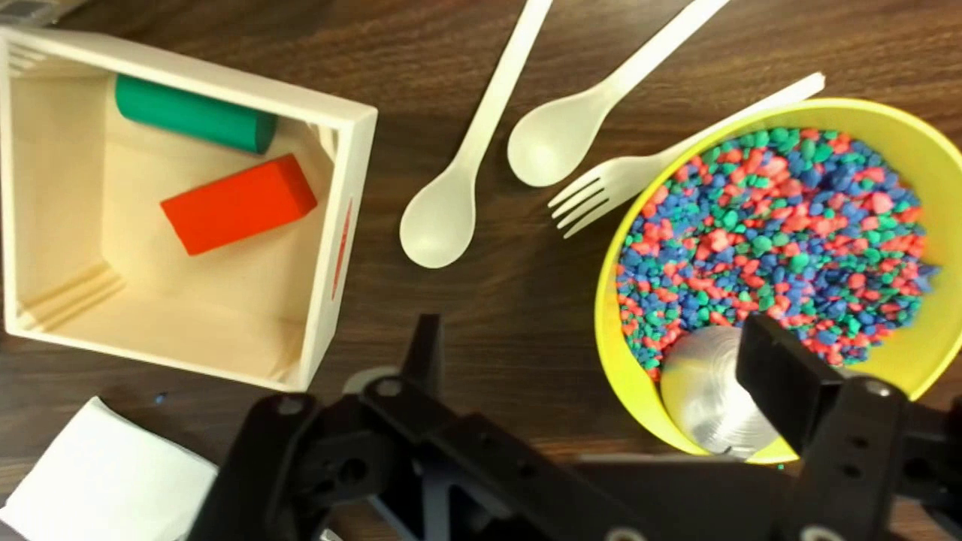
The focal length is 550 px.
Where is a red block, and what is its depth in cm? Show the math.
Pixel: (240, 206)
Edges: (174, 230), (306, 182)
Apparent span = sqrt((306 - 174)^2 + (230 - 182)^2) = 140 px
Physical span ≈ 6.6 cm
Distance = focal length * physical span / apparent span = 550 * 6.6 / 140 = 25.9 cm
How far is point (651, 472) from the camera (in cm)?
9.3
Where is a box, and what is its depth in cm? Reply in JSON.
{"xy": [187, 300], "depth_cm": 30.9}
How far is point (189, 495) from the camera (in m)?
0.35
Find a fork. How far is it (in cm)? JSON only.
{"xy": [624, 176], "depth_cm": 28.9}
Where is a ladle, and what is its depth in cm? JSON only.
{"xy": [707, 391], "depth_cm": 27.0}
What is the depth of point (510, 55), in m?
0.27
